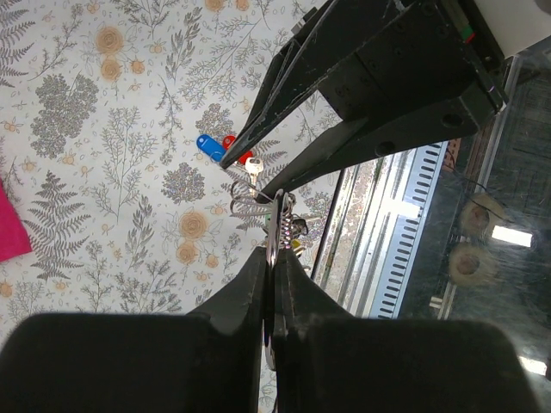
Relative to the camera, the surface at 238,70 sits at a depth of 47cm.
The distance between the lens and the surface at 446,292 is 48cm.
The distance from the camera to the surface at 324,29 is 14cm.
